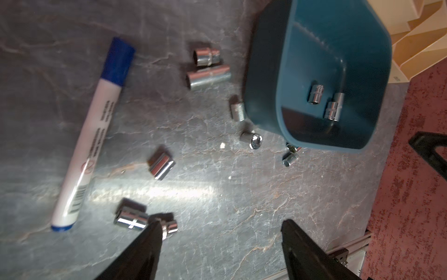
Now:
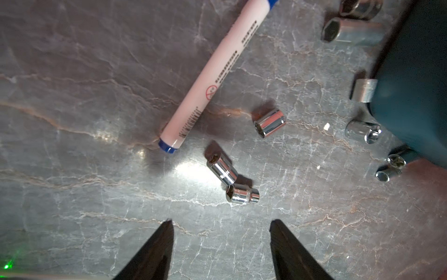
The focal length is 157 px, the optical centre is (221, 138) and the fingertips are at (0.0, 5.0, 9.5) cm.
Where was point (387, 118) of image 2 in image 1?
[264, 124]
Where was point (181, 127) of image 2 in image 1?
[68, 206]
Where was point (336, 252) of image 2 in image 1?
[278, 232]
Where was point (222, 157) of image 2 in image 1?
[125, 210]
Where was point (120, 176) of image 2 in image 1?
[21, 269]
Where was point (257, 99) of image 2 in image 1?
[146, 149]
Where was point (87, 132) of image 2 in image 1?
out of view
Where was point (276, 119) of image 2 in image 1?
[164, 163]
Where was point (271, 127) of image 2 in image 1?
[162, 171]
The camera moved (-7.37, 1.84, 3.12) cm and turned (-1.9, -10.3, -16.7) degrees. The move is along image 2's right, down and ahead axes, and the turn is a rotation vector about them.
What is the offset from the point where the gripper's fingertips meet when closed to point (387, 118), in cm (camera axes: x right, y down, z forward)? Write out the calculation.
Match in image 1: (264, 124)
Lens distortion: small
With the camera's turn undone = (264, 124) rotated by (1.9, 10.3, 16.7) degrees = (299, 136)
Disparity in x = 299 - 387 = -88 px
Pixels from centre = 299 - 221 = 78 px
Depth = (focal length * move right - pixels from centre * move ahead) / disparity = (157 * (-7.37) - 78 * 3.12) / (-88) = (-1157.09 - 243.36) / (-88) = -1400.45 / (-88) = 15.9 cm
Right of the camera = (x - centre x) * depth / focal length = (387 - 221) * 15.9 / 157 = 16.8 cm
Down from the camera = (y - centre y) * depth / focal length = (118 - 138) * 15.9 / 157 = -2.0 cm
From the fingertips = (right, down, depth) - fingertips = (16.8, -2.0, 15.9) - (0.0, 5.0, 9.5) = (16.8, -7.0, 6.4) cm
Between the fingers? no
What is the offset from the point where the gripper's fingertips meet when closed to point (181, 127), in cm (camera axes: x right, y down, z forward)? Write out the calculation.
Match in image 1: (68, 206)
Lens distortion: small
With the camera's turn undone = (68, 206) rotated by (1.9, 10.3, 16.7) degrees = (106, 155)
Disparity in x = 106 - 181 = -75 px
Pixels from centre = 106 - 221 = -115 px
Depth = (focal length * move right - pixels from centre * move ahead) / disparity = (157 * (-7.37) - (-115) * 3.12) / (-75) = (-1157.09 - (-358.8)) / (-75) = -798.29 / (-75) = 10.6 cm
Right of the camera = (x - centre x) * depth / focal length = (181 - 221) * 10.6 / 157 = -2.7 cm
Down from the camera = (y - centre y) * depth / focal length = (127 - 138) * 10.6 / 157 = -0.7 cm
From the fingertips = (right, down, depth) - fingertips = (-2.7, -0.7, 10.6) - (0.0, 5.0, 9.5) = (-2.7, -5.7, 1.1) cm
Between the fingers? no
